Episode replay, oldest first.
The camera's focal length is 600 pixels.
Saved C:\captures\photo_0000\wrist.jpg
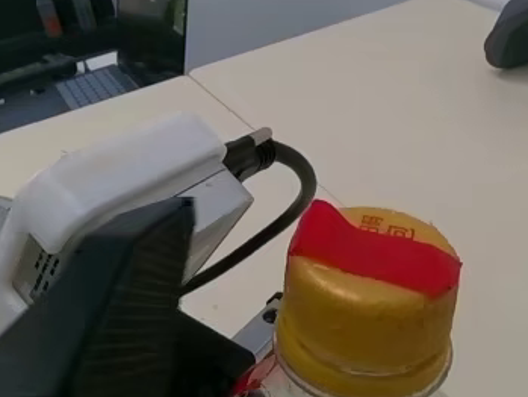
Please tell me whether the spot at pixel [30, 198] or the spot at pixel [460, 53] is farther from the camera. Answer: The spot at pixel [460, 53] is the farther one.
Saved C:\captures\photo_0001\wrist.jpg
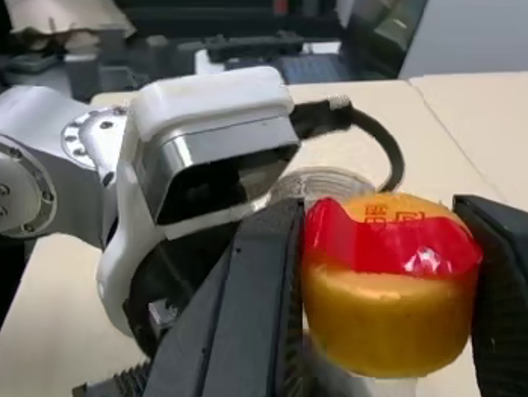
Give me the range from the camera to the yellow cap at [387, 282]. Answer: I'd estimate 80 mm.
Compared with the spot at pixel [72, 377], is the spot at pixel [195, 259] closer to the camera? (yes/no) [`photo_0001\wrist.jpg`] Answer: Yes
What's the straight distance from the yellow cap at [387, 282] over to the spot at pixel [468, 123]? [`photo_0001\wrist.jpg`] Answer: I get 577 mm.
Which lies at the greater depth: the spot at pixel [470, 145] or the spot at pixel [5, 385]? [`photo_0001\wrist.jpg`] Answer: The spot at pixel [470, 145] is further away.
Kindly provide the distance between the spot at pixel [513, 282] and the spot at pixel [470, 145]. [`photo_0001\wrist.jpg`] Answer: About 535 mm apart.
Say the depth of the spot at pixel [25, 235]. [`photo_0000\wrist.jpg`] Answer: 114 mm, roughly.
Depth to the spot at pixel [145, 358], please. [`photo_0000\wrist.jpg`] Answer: That's 81 mm.
